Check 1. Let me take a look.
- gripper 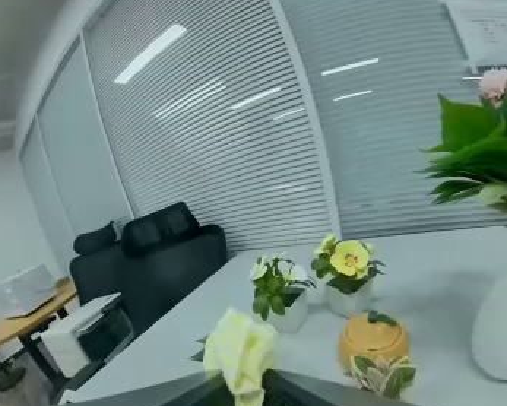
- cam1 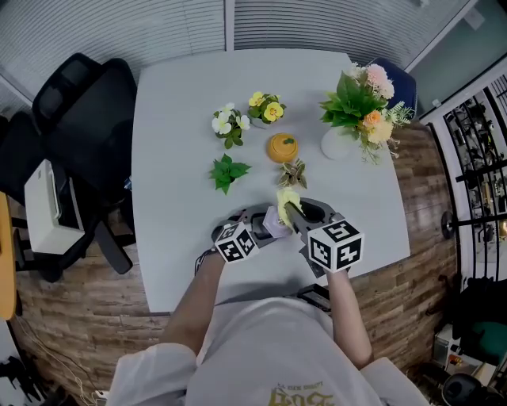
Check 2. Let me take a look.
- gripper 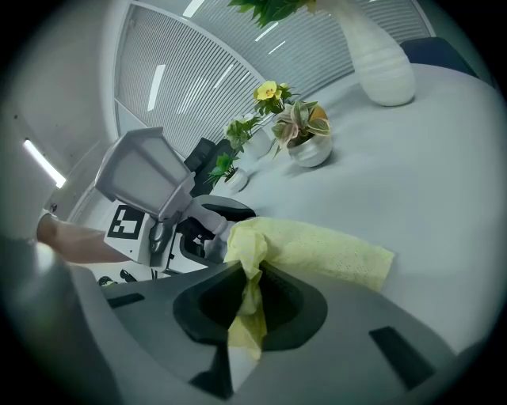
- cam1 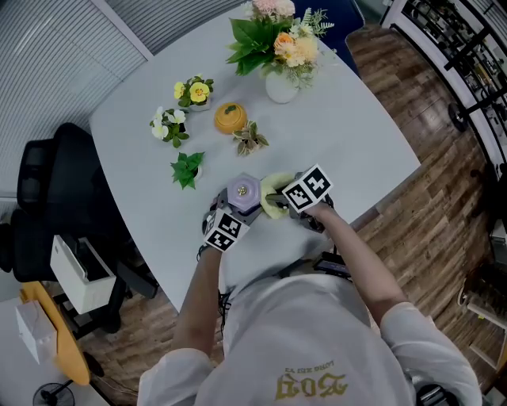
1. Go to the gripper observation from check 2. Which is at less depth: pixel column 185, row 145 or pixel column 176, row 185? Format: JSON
{"value": "pixel column 176, row 185"}
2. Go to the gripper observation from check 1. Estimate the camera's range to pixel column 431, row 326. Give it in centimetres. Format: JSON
{"value_cm": 26.6}
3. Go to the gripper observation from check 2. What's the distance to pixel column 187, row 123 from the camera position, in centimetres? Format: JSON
{"value_cm": 85.9}
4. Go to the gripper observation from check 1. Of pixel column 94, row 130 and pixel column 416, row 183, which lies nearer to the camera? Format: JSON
{"value": "pixel column 416, row 183"}
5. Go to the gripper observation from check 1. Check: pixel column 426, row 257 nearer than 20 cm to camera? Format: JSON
{"value": false}
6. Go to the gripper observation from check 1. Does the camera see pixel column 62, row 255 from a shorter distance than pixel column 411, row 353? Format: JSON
{"value": false}
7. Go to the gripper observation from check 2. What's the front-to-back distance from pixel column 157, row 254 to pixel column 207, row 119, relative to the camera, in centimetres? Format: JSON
{"value_cm": 66.4}
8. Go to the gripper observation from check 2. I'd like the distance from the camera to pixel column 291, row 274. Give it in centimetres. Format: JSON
{"value_cm": 7.3}
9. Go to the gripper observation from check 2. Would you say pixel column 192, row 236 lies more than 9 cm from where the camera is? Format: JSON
{"value": true}
